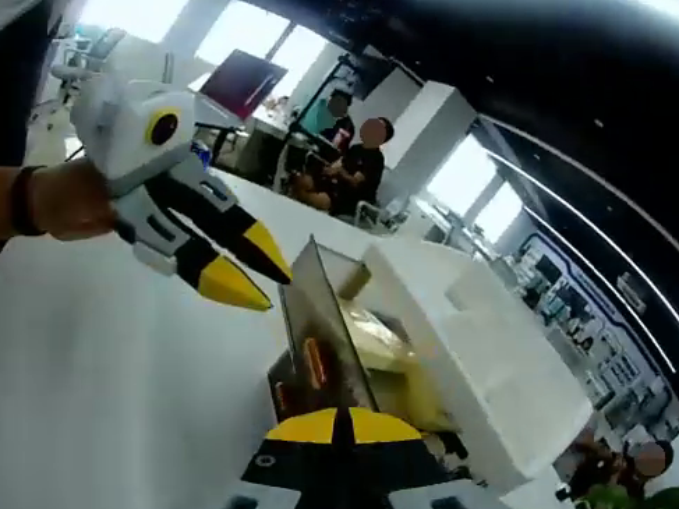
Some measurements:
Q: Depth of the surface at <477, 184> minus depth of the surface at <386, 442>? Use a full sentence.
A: The surface at <477, 184> is more remote from the camera than the surface at <386, 442> by 4.81 m.
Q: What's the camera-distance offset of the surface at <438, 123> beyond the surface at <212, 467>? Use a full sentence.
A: Subtracting the depth of the surface at <212, 467> from that of the surface at <438, 123> gives 3.66 m.
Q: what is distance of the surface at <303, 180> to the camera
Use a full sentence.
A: The depth of the surface at <303, 180> is 2.41 m.
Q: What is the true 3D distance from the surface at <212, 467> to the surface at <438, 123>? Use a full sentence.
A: The surface at <212, 467> and the surface at <438, 123> are 4.53 m apart.
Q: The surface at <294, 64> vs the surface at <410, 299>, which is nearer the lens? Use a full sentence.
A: Between the surface at <410, 299> and the surface at <294, 64>, the nearer to the camera turns out to be the surface at <410, 299>.
